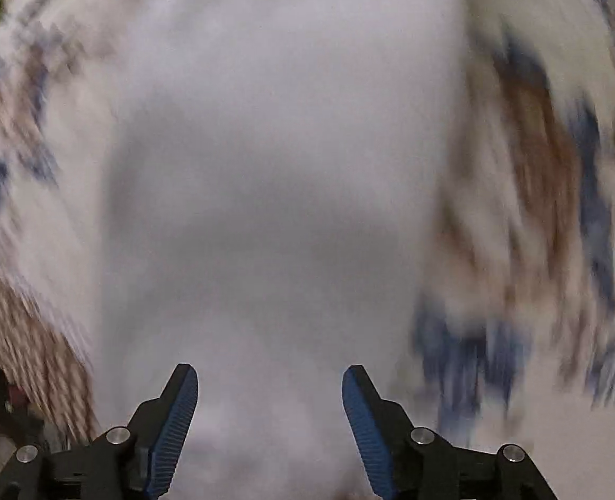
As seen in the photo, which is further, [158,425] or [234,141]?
[234,141]

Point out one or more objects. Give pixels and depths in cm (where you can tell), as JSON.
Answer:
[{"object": "knit", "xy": [282, 183], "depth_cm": 16.9}, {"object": "flowered blanket", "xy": [552, 204]}]

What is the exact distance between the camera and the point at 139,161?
7.46 inches

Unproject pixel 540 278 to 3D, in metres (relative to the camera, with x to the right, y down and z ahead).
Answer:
(0.124, 0.010, 0.140)

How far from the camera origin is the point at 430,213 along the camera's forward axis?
153 millimetres

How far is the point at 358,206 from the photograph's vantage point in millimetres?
162

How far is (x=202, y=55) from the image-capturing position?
174 millimetres

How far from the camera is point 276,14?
162mm

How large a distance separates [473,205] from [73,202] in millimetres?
273

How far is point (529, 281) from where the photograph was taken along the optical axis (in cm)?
14.2

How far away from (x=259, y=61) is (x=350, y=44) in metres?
0.05

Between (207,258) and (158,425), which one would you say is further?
(207,258)

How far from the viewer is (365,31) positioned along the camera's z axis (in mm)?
153

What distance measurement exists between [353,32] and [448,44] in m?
0.05

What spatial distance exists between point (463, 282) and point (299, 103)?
0.410ft

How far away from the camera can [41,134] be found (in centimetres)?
21.8

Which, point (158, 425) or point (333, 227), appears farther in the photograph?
point (333, 227)

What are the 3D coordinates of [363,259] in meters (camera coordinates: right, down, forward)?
(0.028, 0.004, 0.162)
